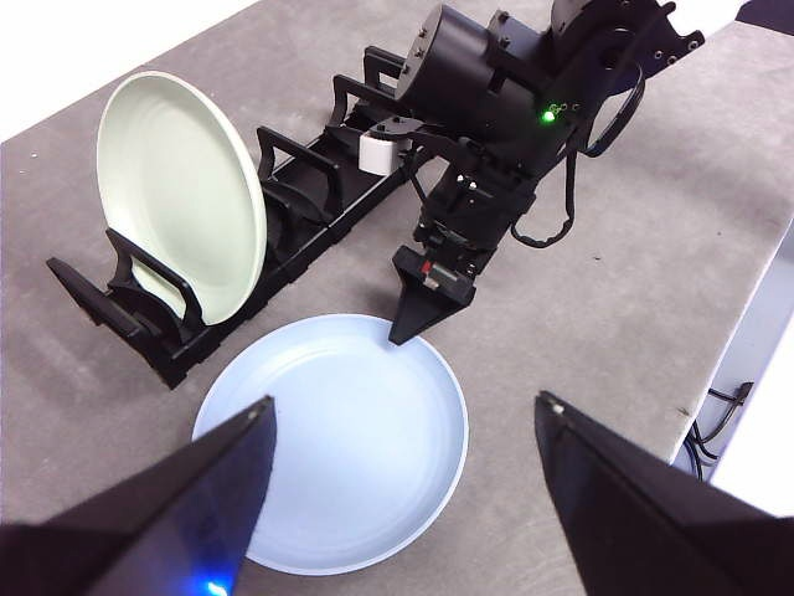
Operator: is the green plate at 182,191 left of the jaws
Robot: yes
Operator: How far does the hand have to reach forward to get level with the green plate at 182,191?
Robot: approximately 13.9 inches
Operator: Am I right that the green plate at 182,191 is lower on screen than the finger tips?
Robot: no
